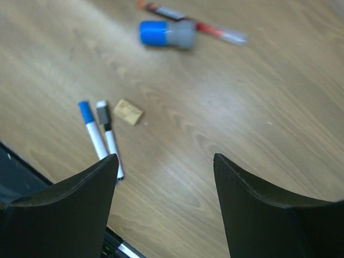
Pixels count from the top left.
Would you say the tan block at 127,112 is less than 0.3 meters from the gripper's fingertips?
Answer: Yes
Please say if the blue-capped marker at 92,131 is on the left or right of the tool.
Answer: Left
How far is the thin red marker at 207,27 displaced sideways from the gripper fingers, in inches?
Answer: Right by 2.0 inches
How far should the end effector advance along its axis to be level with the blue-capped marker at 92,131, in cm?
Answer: ~10.0 centimeters
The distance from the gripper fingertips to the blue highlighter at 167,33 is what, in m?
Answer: ~0.163 meters
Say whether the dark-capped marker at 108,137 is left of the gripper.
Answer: Yes
